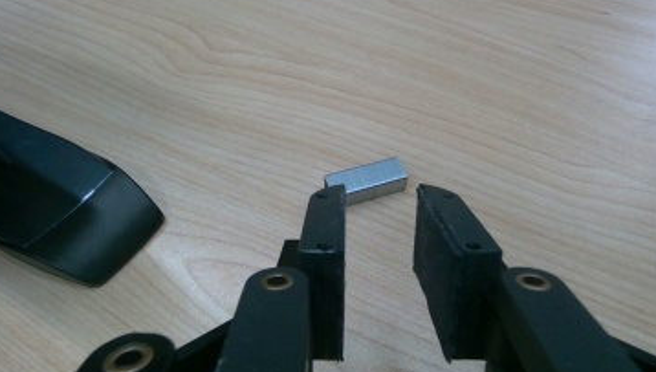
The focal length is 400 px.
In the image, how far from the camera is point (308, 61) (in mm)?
239

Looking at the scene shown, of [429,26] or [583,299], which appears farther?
[429,26]

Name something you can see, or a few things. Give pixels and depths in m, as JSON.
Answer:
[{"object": "staples", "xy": [367, 178], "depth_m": 0.172}]

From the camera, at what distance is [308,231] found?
0.269 ft

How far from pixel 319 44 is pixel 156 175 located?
0.126m

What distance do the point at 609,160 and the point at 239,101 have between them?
0.192 m

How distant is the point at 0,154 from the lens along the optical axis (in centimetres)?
17.8

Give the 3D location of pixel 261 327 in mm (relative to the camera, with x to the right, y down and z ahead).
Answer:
(-10, 21, 59)

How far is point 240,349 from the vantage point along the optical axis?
0.055m

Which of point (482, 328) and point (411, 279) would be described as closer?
point (482, 328)

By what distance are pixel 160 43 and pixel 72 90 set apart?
58 millimetres

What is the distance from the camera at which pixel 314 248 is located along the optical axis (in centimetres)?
7.6

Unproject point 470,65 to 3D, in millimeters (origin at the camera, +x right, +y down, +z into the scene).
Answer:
(85, -73, 236)

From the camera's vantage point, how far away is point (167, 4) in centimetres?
27.8

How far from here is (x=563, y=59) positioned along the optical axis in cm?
23.8

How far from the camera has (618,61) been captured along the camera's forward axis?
237 mm

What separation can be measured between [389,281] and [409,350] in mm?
27

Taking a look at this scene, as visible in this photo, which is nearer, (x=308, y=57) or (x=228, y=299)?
(x=228, y=299)
